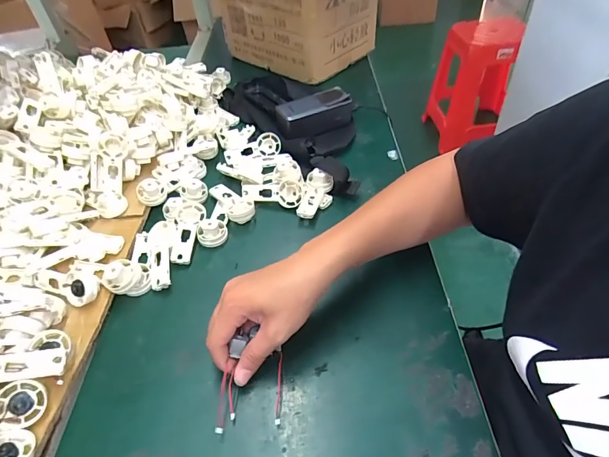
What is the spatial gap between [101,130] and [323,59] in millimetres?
471

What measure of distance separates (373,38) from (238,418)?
2.853 ft

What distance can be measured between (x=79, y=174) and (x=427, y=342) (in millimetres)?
511

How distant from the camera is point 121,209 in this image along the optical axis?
0.555 metres

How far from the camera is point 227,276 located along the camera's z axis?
19.53 inches

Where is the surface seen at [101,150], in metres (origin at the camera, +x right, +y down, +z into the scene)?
(-0.288, -0.110, 0.554)

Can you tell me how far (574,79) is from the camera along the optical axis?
4.467 ft

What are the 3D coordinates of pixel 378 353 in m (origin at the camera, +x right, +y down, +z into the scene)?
(0.078, 0.133, 0.411)

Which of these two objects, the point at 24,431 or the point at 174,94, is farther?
the point at 174,94

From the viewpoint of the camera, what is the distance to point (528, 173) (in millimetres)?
391

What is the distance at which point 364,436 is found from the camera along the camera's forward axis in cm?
35.6

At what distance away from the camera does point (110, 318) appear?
450 mm

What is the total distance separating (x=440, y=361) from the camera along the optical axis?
1.324 feet

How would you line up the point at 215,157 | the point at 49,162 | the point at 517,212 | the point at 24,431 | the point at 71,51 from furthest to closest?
1. the point at 71,51
2. the point at 215,157
3. the point at 49,162
4. the point at 517,212
5. the point at 24,431

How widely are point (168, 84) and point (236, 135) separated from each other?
20.2 cm

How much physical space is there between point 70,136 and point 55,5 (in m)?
0.884

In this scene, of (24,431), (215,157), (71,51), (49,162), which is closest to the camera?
(24,431)

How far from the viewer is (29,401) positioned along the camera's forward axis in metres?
0.352

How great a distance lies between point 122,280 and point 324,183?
0.977 ft

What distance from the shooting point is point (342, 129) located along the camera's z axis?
70.6 cm

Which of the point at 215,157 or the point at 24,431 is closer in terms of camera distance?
the point at 24,431

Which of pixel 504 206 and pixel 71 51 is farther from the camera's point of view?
pixel 71 51

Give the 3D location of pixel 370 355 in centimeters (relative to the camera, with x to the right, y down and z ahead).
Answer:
(7.0, 13.4, 41.0)
